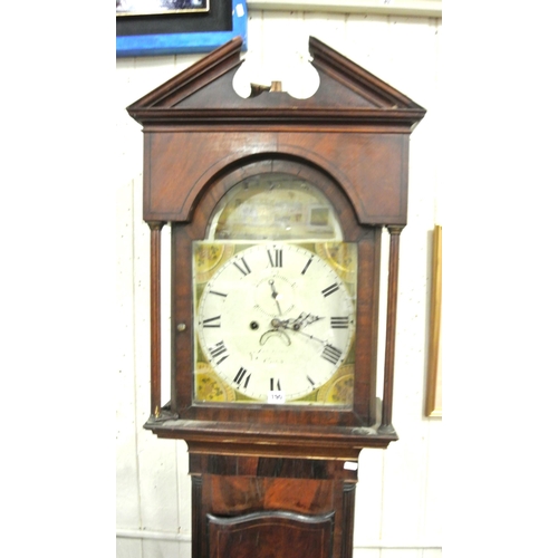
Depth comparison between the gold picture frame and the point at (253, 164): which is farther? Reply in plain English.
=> The gold picture frame is further.
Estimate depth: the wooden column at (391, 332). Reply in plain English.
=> Its depth is about 1115 mm.
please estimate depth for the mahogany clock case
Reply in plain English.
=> Roughly 1102 mm.
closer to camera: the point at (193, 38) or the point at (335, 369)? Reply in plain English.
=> Closer: the point at (335, 369)
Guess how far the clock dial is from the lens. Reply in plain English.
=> Approximately 1152 mm.
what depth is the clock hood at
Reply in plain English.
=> Maybe 1090 mm.
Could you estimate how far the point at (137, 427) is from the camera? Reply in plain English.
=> I'd estimate 1565 mm.
